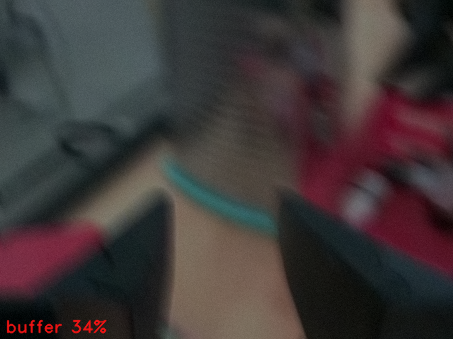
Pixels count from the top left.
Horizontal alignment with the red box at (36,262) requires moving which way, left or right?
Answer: Left, that's it.
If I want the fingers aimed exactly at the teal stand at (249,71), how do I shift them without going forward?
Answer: Adjust 1.2 in to the right and 0.3 in up.
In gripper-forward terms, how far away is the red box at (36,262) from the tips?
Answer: Approx. 3.4 in.
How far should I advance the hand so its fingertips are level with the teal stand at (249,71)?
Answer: Roughly 5.9 in ahead of the tips.
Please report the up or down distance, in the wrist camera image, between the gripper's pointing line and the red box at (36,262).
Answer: A correction of 3.3 in down.
